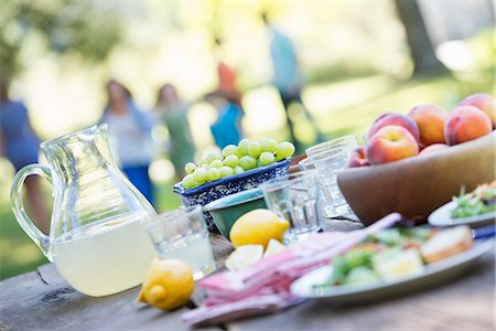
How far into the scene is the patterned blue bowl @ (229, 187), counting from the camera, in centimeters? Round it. approximately 189 centimeters
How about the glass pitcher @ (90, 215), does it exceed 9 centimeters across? yes
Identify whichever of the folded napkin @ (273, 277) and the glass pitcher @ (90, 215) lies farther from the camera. the glass pitcher
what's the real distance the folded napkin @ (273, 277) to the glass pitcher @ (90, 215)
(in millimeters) approximately 432 millimeters
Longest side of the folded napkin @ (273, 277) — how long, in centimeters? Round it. approximately 27 centimeters
